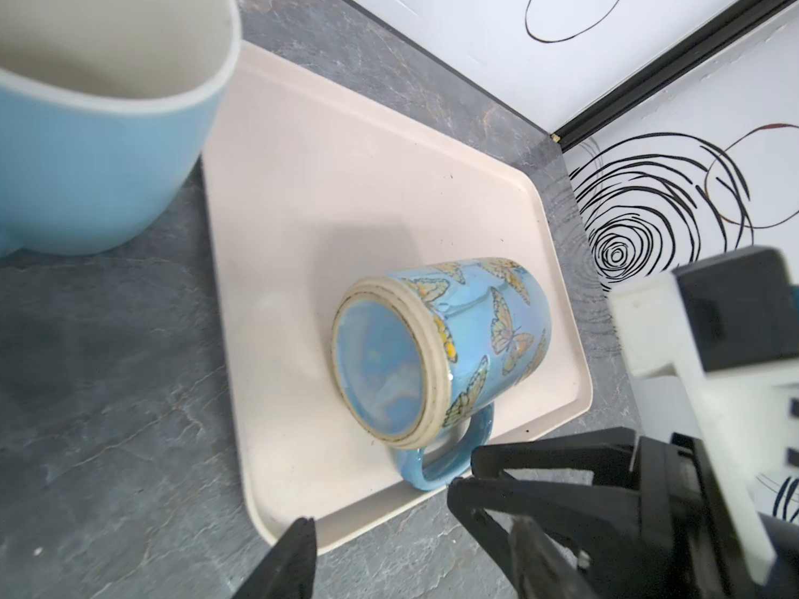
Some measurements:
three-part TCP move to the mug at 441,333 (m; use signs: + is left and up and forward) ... -0.013, +0.016, +0.076
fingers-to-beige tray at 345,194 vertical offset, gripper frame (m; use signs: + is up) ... +0.052
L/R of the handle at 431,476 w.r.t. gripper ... right
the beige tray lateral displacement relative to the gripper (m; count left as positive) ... +0.045
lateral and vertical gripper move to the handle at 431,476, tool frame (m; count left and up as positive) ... -0.012, -0.087
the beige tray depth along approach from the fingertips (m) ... 0.202
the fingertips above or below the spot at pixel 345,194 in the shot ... below
